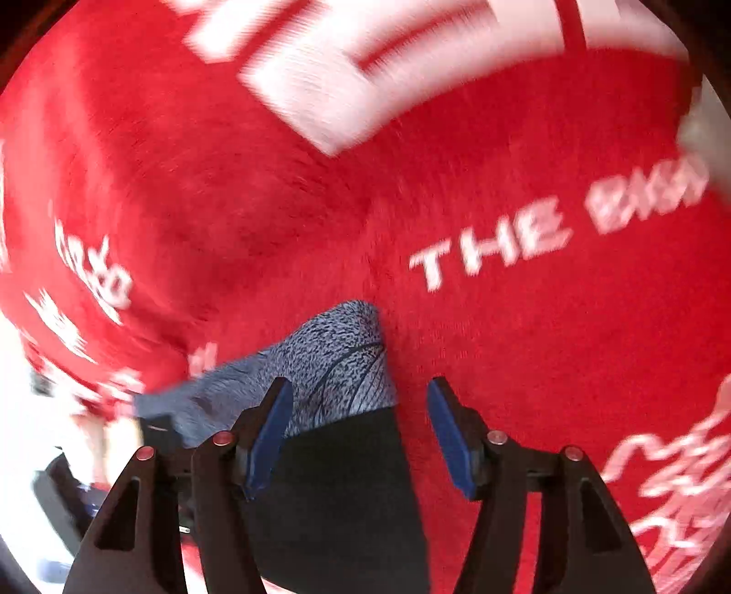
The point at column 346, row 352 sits 5.5 inches from the camera.
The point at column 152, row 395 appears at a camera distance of 14.1 inches.
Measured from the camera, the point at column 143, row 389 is 18.5 inches away.
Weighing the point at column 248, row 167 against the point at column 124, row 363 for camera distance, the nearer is the point at column 248, row 167.
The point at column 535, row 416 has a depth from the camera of 4.1 inches.
